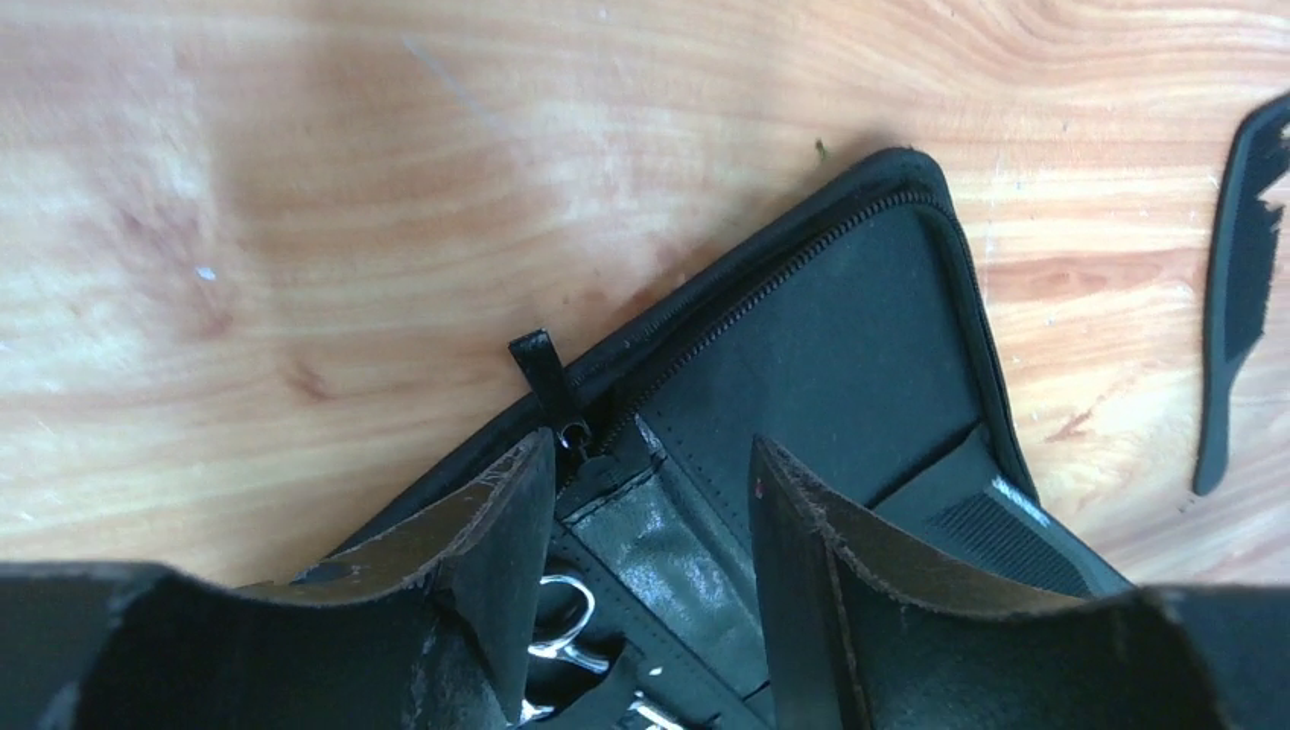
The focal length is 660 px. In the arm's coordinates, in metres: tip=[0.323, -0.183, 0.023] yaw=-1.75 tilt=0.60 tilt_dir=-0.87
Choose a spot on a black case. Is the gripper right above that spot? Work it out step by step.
Black case: pixel (817, 345)
Where the gripper would land: (637, 432)
Error right in the picture ≈ 0.052 m
Error up in the picture ≈ 0.012 m
Picture right, in the arm's axes = (cos(yaw), sin(yaw)) = (cos(-1.75), sin(-1.75)) = (-0.178, -0.984)
Picture up, in the arm's axes = (-sin(yaw), cos(yaw)) = (0.984, -0.178)
Move = error right · picture right + error up · picture up = 0.052 · (-0.178, -0.984) + 0.012 · (0.984, -0.178) = (0.003, -0.053) m
Goal = tip + move = (0.323, -0.183) + (0.003, -0.053) = (0.326, -0.236) m
Distance to move = √(0.003² + (-0.053)²) = 0.053 m
Lined up (within 0.02 m)? 0.053 ≥ 0.02, so no
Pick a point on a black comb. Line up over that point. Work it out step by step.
Black comb: pixel (1248, 219)
Where the gripper would land: (637, 432)
Error right in the picture ≈ 0.239 m
Error up in the picture ≈ 0.032 m
Picture right, in the arm's axes = (cos(yaw), sin(yaw)) = (cos(-1.75), sin(-1.75)) = (-0.178, -0.984)
Picture up, in the arm's axes = (-sin(yaw), cos(yaw)) = (0.984, -0.178)
Move = error right · picture right + error up · picture up = 0.239 · (-0.178, -0.984) + 0.032 · (0.984, -0.178) = (-0.011, -0.241) m
Goal = tip + move = (0.323, -0.183) + (-0.011, -0.241) = (0.312, -0.424) m
Distance to move = √((-0.011)² + (-0.241)²) = 0.241 m
Lined up already (within 0.02 m)? 0.241 ≥ 0.02, so no
